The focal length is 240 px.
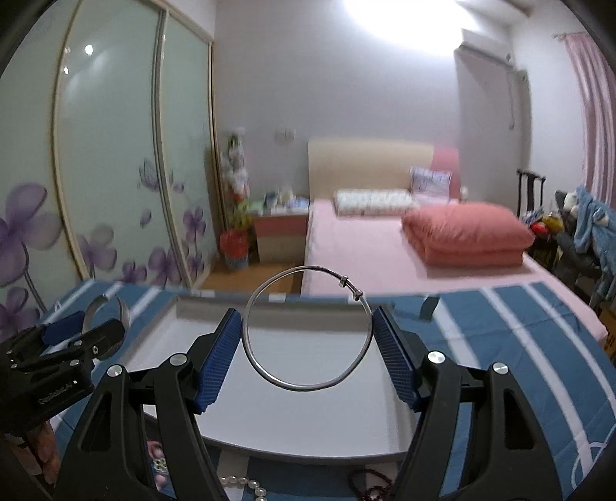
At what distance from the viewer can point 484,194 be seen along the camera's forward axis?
202.1 cm

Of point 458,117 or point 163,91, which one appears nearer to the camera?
point 163,91

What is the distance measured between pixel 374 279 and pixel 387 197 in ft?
3.51

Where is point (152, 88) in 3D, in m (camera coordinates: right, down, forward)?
(-1.002, -1.046, 1.014)

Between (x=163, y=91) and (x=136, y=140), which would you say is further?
(x=163, y=91)

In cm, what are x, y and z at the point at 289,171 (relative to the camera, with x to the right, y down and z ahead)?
(-17.0, -72.5, 210.5)

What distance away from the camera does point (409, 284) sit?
0.94 meters

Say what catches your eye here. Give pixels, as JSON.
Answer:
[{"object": "thin silver bangle", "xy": [308, 328]}]

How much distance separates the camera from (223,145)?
1942 mm

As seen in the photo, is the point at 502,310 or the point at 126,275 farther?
the point at 126,275

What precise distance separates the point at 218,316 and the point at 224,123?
216.7cm

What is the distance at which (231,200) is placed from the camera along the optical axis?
2.08 metres

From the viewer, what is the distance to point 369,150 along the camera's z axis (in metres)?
1.93

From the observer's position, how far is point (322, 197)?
2105mm

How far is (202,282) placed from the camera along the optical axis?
1830 mm

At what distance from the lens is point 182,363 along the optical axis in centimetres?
6.6

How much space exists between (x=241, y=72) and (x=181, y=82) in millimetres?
677

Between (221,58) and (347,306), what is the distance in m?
2.54
